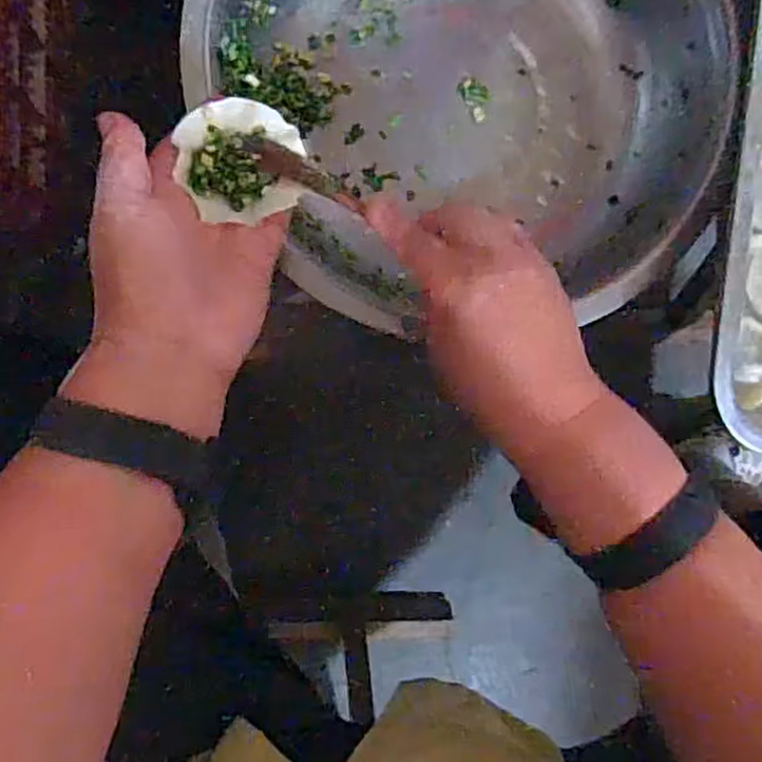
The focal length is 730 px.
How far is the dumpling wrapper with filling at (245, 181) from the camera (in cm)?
38.8
